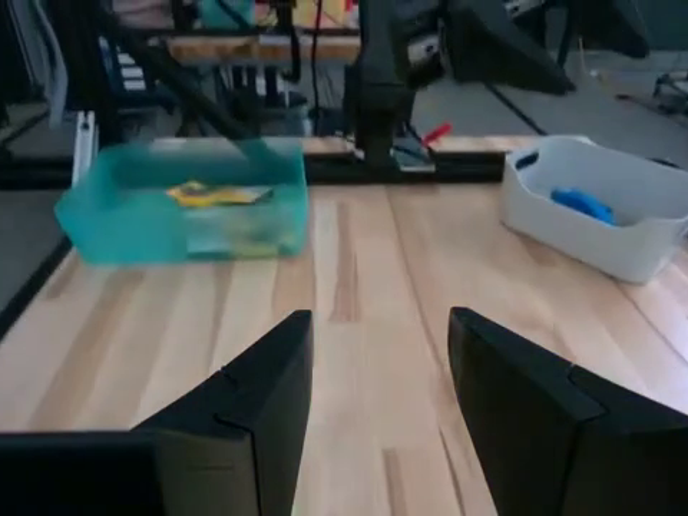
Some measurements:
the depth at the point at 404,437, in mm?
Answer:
Around 327 millimetres
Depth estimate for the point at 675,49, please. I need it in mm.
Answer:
Around 4392 millimetres
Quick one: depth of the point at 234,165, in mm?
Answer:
Around 621 millimetres
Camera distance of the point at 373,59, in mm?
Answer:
Around 571 millimetres
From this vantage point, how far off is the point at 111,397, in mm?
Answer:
Around 352 millimetres
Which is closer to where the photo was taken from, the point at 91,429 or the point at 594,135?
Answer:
The point at 91,429
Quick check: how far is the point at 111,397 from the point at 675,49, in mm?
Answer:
Around 5656 millimetres
